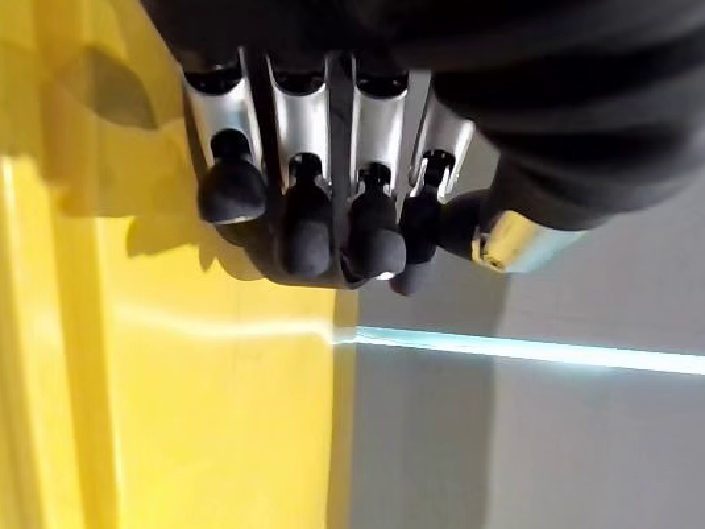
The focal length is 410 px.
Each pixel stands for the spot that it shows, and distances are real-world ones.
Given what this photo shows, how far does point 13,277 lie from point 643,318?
947 mm

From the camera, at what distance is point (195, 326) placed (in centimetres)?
14.1

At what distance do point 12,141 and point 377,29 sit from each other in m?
0.072

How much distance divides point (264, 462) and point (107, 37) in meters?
0.196

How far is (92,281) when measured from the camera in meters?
0.096

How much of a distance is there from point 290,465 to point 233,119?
0.233 meters

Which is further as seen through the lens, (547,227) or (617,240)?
(617,240)

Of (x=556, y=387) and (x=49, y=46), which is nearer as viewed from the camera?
(x=49, y=46)

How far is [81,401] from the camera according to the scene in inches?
3.76

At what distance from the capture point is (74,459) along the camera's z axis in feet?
0.312

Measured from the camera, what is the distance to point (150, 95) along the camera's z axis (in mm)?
112

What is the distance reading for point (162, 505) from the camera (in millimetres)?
124

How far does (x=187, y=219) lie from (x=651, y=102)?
0.400 feet

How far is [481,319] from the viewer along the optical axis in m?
0.841

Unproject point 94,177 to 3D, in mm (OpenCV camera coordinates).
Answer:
(-60, -20, 95)

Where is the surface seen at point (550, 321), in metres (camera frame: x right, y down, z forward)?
(0.386, 0.112, 0.820)

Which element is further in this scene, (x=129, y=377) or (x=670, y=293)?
(x=670, y=293)

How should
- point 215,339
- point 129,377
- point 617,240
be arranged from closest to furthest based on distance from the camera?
point 129,377 < point 215,339 < point 617,240

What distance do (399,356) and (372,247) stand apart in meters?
0.805

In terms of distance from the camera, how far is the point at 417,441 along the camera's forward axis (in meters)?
0.894

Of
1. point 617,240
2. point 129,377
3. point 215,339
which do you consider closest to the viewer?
point 129,377

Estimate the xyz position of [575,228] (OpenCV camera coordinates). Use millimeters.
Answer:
(42, -7, 79)

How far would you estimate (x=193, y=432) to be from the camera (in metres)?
0.140
